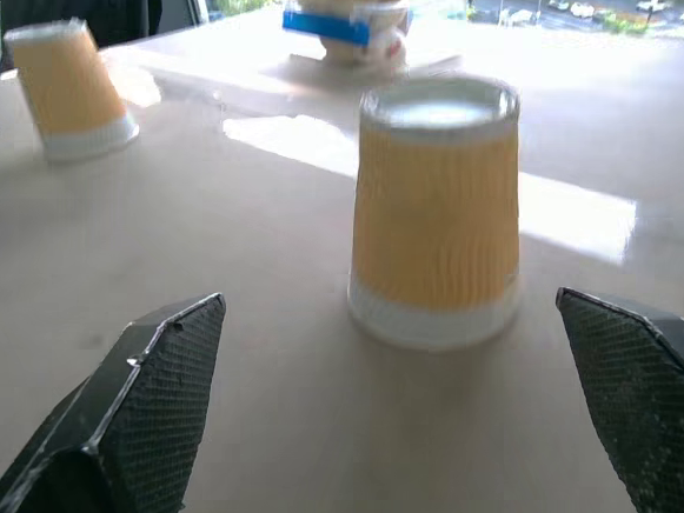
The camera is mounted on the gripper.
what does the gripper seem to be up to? it looks like it's lining up to grab a paper cup off the table.
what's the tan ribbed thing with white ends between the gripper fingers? it's a paper cup with a ribbed tan sleeve.
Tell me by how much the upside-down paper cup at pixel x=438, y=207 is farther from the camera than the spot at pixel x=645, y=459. about 0.086 m
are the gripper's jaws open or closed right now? the jaws are wide open.
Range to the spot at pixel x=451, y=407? about 0.152 m
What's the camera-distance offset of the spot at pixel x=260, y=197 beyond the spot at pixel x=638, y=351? about 0.204 m
